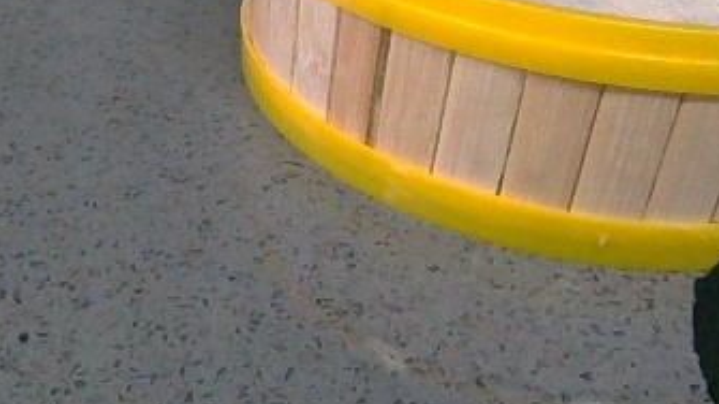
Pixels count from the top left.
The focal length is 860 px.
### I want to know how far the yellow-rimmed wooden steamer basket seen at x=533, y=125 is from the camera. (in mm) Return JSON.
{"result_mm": 209}

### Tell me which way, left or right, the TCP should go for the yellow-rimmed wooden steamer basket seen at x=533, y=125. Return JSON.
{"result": "right"}

